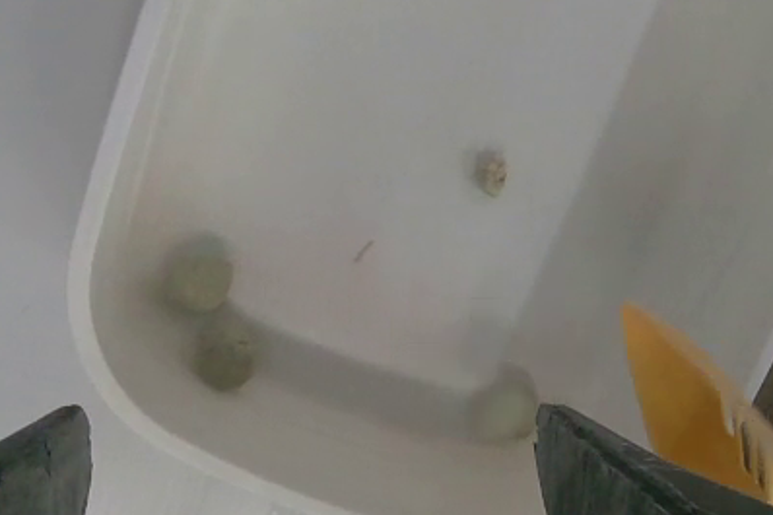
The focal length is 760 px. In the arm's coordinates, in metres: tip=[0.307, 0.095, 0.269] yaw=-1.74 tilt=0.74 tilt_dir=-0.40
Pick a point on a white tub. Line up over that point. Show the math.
White tub: at (680, 41)
Going straight down, the gripper lands at: (219, 292)
Error right in the image ≈ 0.264 m
Error up in the image ≈ 0.134 m
Image right, in the arm's axes = (cos(yaw), sin(yaw)) = (cos(-1.74), sin(-1.74)) = (-0.168, -0.986)
Image up, in the arm's axes = (-sin(yaw), cos(yaw)) = (0.986, -0.168)
Move = error right × image right + error up × image up = 0.264 × (-0.168, -0.986) + 0.134 × (0.986, -0.168) = (0.088, -0.283) m
Target = tip + move = (0.307, 0.095) + (0.088, -0.283) = (0.395, -0.188) m
Length of the move = √(0.088² + (-0.283)²) = 0.296 m
Lined up before moving (within 0.02 m)? 0.296 ≥ 0.02, so no
